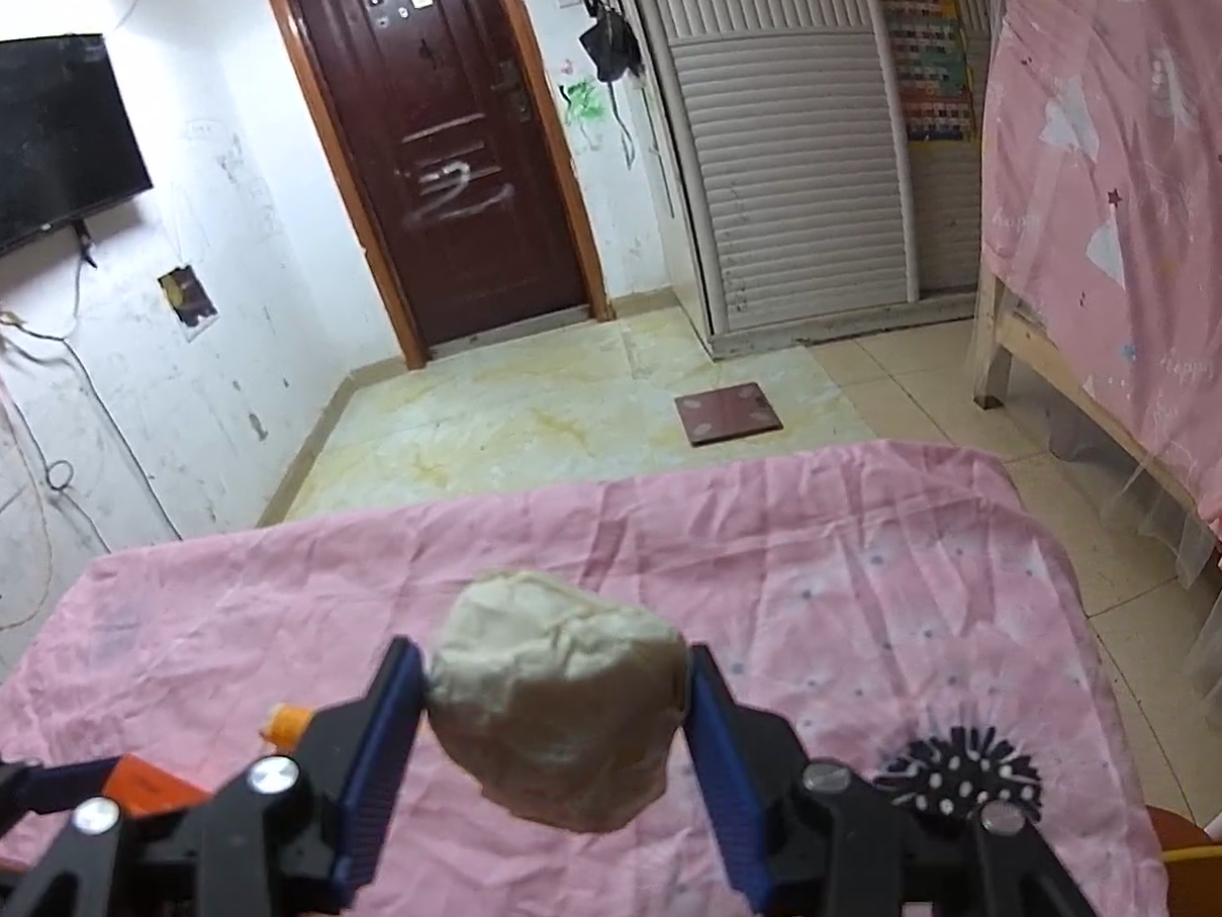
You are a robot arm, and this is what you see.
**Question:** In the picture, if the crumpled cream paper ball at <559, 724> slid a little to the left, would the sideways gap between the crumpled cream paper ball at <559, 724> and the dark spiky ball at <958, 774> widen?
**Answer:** yes

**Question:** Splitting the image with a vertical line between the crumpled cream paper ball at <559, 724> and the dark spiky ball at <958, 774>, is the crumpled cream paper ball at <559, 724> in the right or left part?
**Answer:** left

